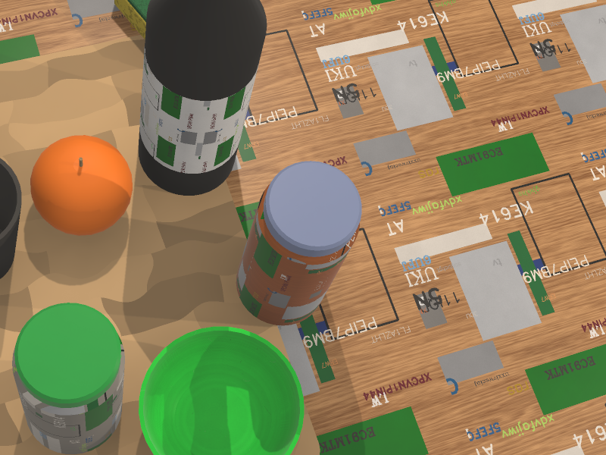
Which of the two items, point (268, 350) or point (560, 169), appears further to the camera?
point (560, 169)

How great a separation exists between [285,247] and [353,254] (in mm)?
170

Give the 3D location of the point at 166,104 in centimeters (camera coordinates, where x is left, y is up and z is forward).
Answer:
(9.1, 8.2, 73.1)

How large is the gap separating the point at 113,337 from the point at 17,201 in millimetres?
133

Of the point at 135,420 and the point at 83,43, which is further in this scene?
the point at 83,43

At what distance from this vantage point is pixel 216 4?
2.124 feet

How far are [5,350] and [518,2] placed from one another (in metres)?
0.530

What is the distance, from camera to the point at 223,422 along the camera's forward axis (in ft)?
2.568

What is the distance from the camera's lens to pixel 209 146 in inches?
30.60

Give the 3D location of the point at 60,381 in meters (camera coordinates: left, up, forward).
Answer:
(0.140, -0.089, 0.636)

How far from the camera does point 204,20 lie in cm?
65.5

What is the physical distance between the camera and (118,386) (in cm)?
66.3

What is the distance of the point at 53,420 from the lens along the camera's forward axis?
664 mm

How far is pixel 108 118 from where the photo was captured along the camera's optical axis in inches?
34.02

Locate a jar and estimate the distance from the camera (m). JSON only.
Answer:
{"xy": [298, 242], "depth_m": 0.682}

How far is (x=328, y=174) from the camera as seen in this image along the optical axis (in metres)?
0.704

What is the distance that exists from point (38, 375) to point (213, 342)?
171 millimetres
